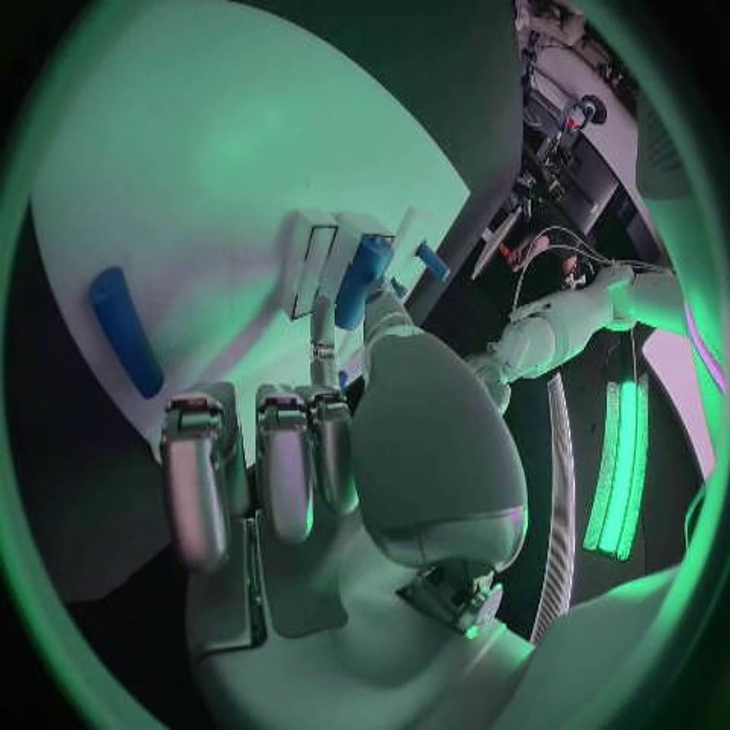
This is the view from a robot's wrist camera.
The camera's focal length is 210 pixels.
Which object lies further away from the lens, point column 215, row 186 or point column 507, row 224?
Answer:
point column 507, row 224
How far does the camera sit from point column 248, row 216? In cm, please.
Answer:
7.5
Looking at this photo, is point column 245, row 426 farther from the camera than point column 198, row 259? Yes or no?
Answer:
yes
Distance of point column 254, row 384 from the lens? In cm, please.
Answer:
16.1
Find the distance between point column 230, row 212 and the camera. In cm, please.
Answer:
6.7
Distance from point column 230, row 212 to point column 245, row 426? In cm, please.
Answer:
17.1
